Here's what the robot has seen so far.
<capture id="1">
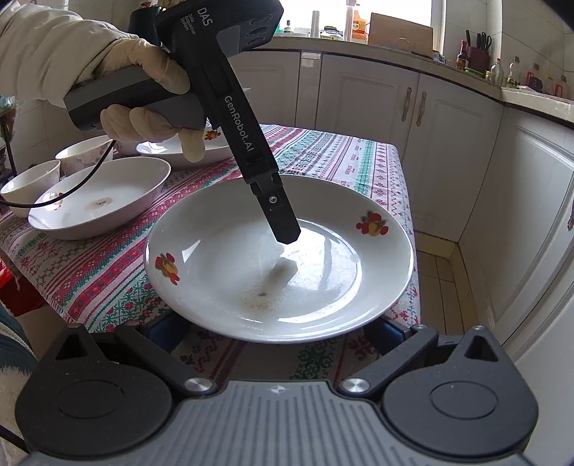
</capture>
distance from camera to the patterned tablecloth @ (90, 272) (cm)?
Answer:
around 17.8 cm
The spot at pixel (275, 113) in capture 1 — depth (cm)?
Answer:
around 104.4 cm
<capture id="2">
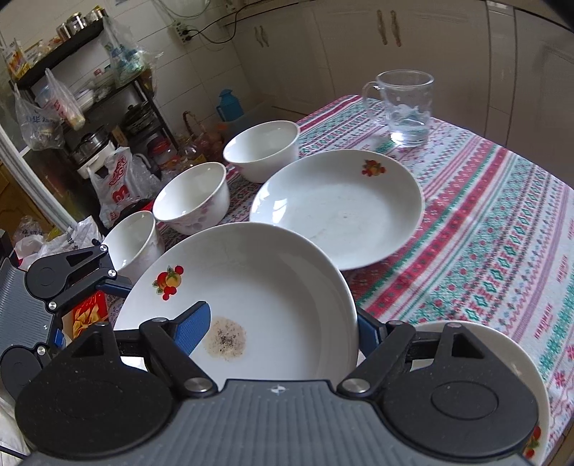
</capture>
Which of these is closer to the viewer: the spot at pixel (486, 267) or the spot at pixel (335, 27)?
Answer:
the spot at pixel (486, 267)
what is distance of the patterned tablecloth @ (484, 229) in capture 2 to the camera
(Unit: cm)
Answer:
around 21.9 cm
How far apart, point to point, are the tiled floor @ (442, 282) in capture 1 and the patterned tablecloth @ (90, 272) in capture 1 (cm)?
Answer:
around 120.2 cm
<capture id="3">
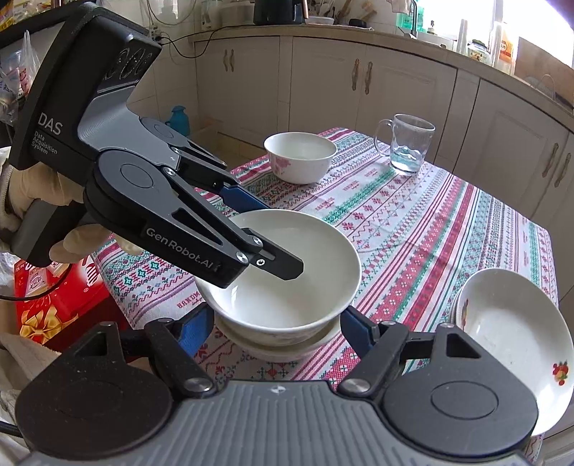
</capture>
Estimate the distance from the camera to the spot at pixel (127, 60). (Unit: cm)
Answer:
around 8.3 cm
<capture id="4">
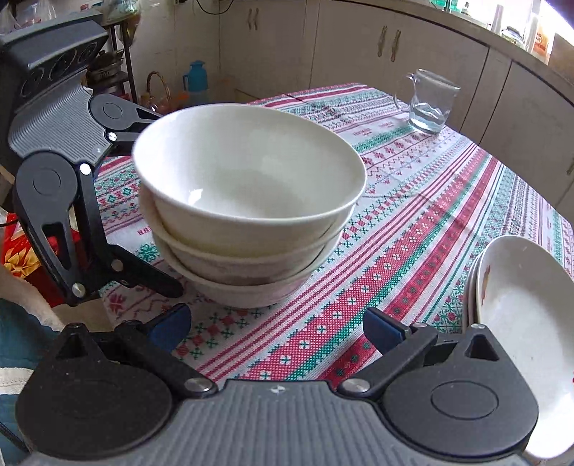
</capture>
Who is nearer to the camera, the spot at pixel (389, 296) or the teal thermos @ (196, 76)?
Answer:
the spot at pixel (389, 296)
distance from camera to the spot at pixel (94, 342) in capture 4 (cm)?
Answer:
around 6.8 cm
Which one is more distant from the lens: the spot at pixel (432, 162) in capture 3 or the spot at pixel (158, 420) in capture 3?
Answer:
the spot at pixel (432, 162) in capture 3
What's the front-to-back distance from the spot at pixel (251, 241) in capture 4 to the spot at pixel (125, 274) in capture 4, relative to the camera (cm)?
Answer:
around 3.8 cm
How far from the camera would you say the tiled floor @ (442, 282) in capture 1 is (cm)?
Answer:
around 100.1 cm
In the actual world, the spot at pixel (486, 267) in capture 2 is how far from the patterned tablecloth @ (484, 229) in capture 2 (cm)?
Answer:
around 4.8 cm
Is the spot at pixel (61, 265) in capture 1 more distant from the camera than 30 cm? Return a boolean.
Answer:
false
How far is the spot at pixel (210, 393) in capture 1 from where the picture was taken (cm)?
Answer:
around 5.4 cm
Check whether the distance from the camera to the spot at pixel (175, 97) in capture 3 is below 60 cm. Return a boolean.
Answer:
false
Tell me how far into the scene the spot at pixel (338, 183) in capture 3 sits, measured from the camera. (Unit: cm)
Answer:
around 40.7 cm
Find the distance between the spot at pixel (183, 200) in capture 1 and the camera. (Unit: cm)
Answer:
around 20.4 cm
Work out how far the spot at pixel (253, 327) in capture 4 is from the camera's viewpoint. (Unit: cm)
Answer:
around 15.7 cm
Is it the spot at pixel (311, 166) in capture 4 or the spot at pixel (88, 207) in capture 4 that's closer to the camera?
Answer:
the spot at pixel (88, 207) in capture 4
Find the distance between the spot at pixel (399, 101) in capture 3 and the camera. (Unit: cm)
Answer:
around 85.0 cm
